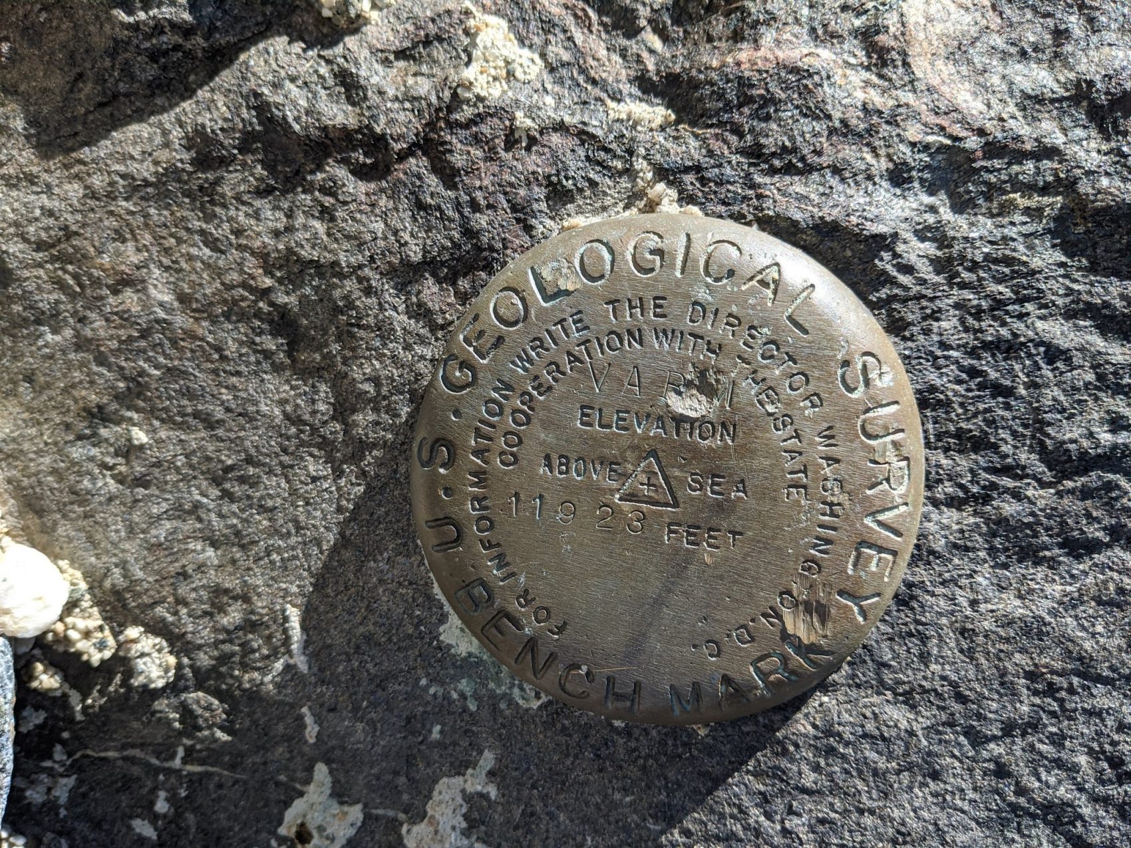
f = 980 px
What's the distance to the brass survey marker from the camera position? Don't use digits. seventeen centimetres
More than 6 centimetres wide: is that true of the brass survey marker? Yes or no? yes
